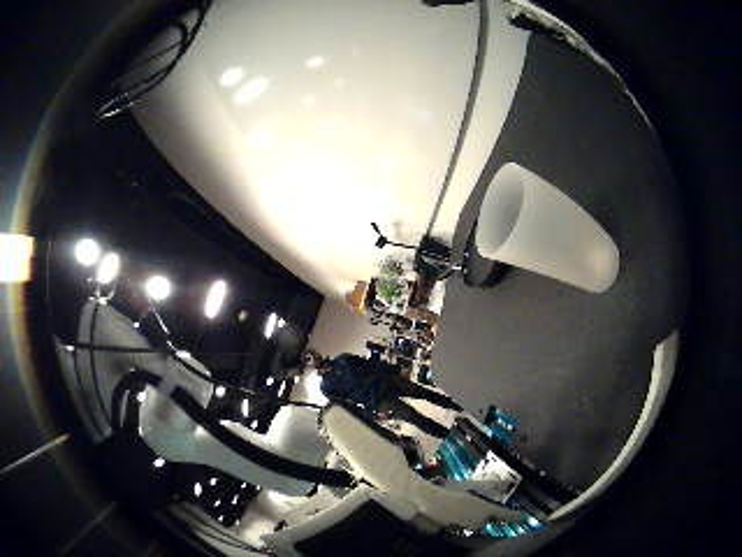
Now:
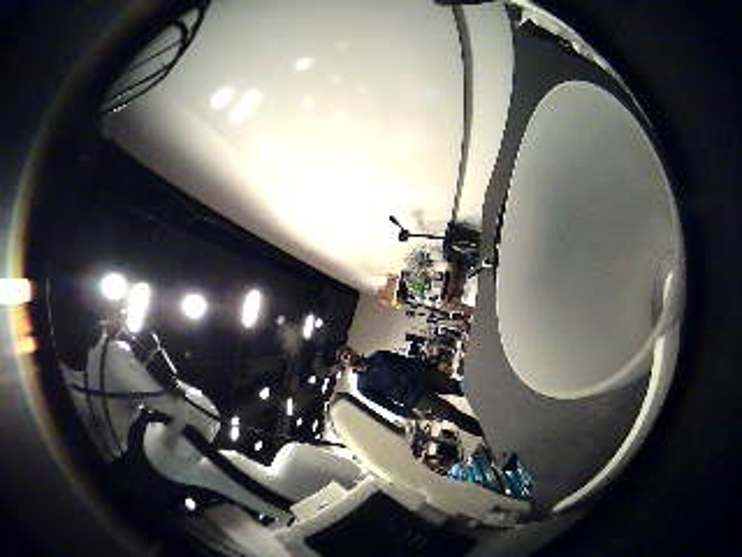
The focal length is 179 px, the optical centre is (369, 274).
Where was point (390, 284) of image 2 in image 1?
[358, 289]
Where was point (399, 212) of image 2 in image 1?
[380, 220]
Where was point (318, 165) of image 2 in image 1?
[315, 164]
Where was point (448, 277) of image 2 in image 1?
[416, 286]
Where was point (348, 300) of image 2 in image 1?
[312, 304]
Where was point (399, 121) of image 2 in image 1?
[400, 140]
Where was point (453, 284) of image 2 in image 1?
[421, 292]
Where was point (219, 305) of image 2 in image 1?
[183, 290]
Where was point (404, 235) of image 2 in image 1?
[382, 242]
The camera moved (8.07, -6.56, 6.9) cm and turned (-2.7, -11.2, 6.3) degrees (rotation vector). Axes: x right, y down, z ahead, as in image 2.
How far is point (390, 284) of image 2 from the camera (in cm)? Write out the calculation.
Match in image 1: (358, 289)
Lens distortion: small
With the camera's turn undone = (358, 289) rotated by (2.7, 11.2, -6.3) degrees = (394, 280)
Shift in x = 394 - 390 = 4 px, too small to triangulate
Depth ~ 290.9 cm
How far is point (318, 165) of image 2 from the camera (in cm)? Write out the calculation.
Match in image 1: (315, 164)
Lens distortion: too large to triangulate
Depth ~ 92.0 cm
